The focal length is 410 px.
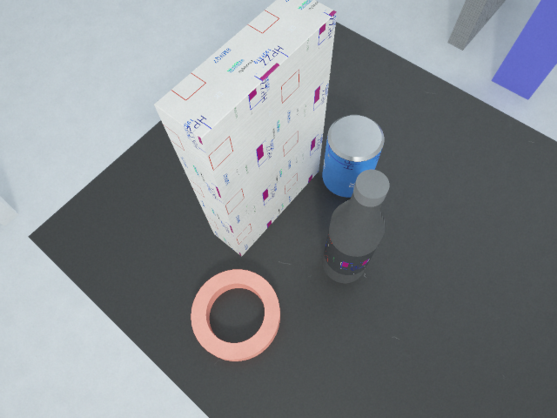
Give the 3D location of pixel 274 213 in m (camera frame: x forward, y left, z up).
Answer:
(0.593, 0.006, -0.007)

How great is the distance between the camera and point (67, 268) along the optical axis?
59.0 cm

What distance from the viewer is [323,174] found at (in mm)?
623

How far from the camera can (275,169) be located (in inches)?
19.39

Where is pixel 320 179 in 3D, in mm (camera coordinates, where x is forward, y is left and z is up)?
(639, -65, 45)

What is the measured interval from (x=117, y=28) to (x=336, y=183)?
1.855m

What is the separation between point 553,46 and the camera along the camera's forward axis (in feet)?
4.985

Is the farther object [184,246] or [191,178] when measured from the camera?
[184,246]

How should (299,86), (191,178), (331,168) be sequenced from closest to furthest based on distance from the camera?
(299,86) < (191,178) < (331,168)

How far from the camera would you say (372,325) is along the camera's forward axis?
544 millimetres

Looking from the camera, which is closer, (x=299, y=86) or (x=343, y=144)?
(x=299, y=86)

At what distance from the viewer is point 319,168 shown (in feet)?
2.123

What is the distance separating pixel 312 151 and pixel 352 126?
61mm

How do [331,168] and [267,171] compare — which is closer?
[267,171]

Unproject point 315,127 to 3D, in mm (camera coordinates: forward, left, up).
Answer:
(517, -46, 102)

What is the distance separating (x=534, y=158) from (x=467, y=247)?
19.5cm

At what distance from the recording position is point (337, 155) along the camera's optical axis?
53.4 cm

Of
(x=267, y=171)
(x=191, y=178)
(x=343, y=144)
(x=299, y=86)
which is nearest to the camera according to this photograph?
(x=299, y=86)

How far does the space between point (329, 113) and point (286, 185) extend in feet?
0.644

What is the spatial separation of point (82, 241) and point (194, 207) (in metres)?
0.170

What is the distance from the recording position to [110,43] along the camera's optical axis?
6.440ft

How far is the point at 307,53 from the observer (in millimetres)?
384

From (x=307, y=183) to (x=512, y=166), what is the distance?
0.317m
